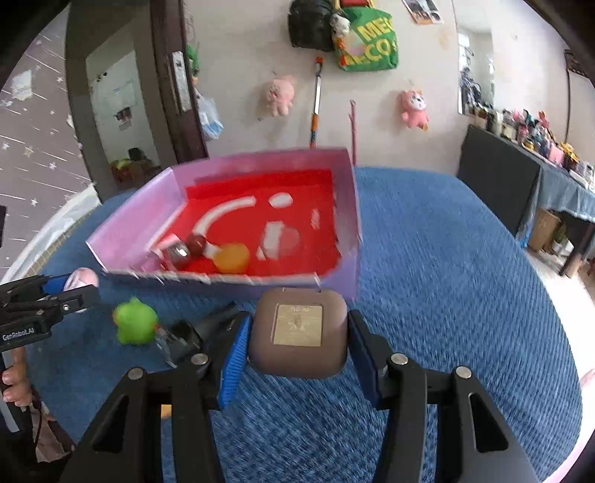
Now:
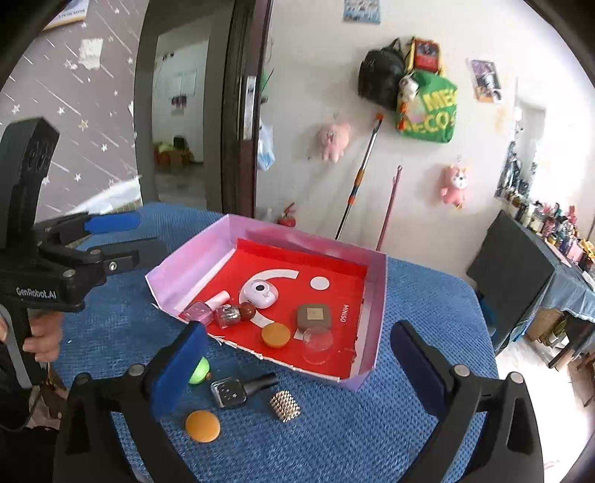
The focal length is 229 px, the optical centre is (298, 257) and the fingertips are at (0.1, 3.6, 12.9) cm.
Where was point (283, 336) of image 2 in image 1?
[239, 255]
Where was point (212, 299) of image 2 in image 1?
[158, 245]
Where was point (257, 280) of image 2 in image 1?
[210, 217]
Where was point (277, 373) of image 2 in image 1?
[237, 300]
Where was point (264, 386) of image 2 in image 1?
[223, 322]
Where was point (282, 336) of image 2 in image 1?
[239, 255]
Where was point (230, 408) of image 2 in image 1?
[181, 358]
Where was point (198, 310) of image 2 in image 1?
[142, 258]
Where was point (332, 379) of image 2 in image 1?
[310, 281]
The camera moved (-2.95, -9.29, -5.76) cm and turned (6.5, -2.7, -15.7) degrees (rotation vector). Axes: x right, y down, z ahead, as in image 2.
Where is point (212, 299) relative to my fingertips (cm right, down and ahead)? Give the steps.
Same point in image 1: (158, 245)
Lens distortion: too large to triangulate
Depth by eye: about 31.8 cm
Right of the camera: about -12.7 cm
Down from the camera: about 6.2 cm
From the fingertips = (right, down, depth) - fingertips = (-12.7, 6.2, 31.8) - (0.1, 3.6, 12.9) = (-12.8, 2.6, 18.9) cm
Would closing now pinch that exact spot? no
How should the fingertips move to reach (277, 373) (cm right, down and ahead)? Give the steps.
Same point in image 1: (237, 300)
Lens distortion: too large to triangulate
Depth by eye: about 25.4 cm
Right of the camera: about -2.5 cm
Down from the camera: about 14.2 cm
From the fingertips = (right, down, depth) - fingertips = (-2.5, 14.2, 25.4) - (0.1, 3.6, 12.9) = (-2.6, 10.6, 12.5) cm
Would closing now pinch that exact spot? no
